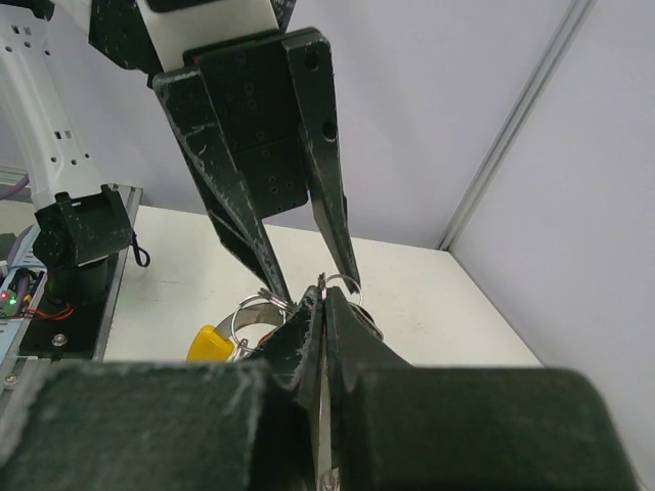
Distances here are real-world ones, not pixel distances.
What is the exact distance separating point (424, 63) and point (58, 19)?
0.609 m

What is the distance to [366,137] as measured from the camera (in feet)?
2.697

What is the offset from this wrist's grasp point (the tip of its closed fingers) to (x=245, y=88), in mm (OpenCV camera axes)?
(-39, -95, 43)

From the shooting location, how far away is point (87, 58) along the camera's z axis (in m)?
0.618

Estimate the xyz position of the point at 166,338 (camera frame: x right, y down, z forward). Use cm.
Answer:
(-20.3, 11.2, 49.6)

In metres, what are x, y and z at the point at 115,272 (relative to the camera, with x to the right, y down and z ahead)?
(-0.301, 0.034, 0.557)

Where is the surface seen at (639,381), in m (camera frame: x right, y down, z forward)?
(0.466, 0.199, 0.592)

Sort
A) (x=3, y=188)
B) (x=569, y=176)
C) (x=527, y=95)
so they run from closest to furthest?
1. (x=3, y=188)
2. (x=569, y=176)
3. (x=527, y=95)

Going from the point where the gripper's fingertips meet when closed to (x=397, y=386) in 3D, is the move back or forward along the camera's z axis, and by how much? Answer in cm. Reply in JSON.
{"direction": "back", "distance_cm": 11.6}

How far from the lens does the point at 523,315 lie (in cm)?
79.3

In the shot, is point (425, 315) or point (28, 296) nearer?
point (28, 296)

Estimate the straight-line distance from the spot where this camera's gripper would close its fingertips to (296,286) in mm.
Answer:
525

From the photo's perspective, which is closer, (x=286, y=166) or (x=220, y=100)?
(x=220, y=100)

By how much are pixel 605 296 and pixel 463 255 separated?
0.352 meters

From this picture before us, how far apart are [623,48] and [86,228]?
0.878m

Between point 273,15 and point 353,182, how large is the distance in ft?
2.272

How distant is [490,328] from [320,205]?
65.9cm

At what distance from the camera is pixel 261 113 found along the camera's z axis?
204 millimetres

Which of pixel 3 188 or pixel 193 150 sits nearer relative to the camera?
pixel 193 150

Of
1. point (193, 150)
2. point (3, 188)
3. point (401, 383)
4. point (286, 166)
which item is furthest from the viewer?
point (3, 188)

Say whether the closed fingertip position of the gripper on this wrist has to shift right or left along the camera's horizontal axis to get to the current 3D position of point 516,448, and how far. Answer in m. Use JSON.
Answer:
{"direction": "right", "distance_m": 0.016}

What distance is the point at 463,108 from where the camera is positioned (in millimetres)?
841

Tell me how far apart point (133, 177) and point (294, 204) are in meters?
0.612

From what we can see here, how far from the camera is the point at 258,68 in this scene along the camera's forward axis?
189 millimetres

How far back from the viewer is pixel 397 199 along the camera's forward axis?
935 millimetres

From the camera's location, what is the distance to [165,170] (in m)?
0.753

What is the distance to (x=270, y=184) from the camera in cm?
23.4
